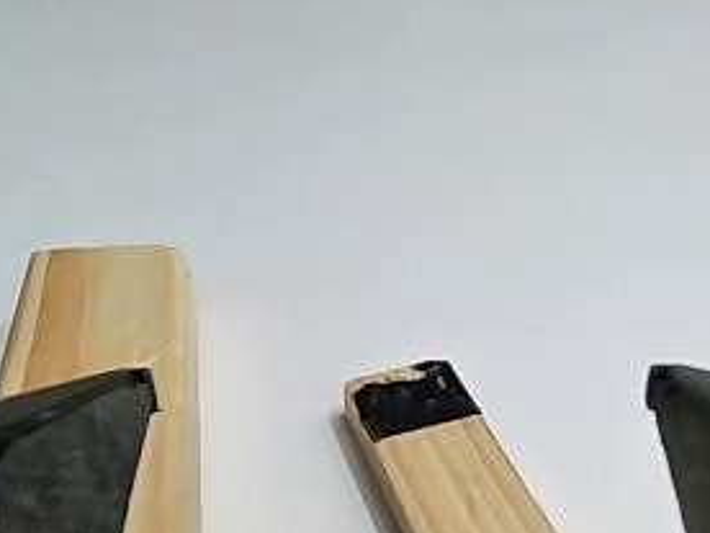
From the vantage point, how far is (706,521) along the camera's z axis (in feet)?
0.26

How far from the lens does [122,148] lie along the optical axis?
0.27 metres

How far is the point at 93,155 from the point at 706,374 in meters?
0.22

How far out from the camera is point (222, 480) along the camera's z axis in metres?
0.16

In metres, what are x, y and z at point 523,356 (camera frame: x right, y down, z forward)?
(0.041, 0.022, 0.186)

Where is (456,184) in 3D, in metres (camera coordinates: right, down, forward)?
(0.033, -0.027, 0.256)

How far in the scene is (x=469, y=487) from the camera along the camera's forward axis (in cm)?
13.9

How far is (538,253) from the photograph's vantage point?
22.3 cm

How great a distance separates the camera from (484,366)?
183mm

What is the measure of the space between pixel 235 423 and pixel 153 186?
0.11 meters

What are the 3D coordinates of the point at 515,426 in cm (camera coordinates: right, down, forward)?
(3.6, 3.5, 16.8)

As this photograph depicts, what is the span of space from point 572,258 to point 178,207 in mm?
117

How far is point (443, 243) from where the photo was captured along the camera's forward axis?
22.7 centimetres

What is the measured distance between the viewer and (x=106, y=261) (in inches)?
7.68

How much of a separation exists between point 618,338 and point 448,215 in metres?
0.07

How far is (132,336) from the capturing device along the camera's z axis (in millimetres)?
174
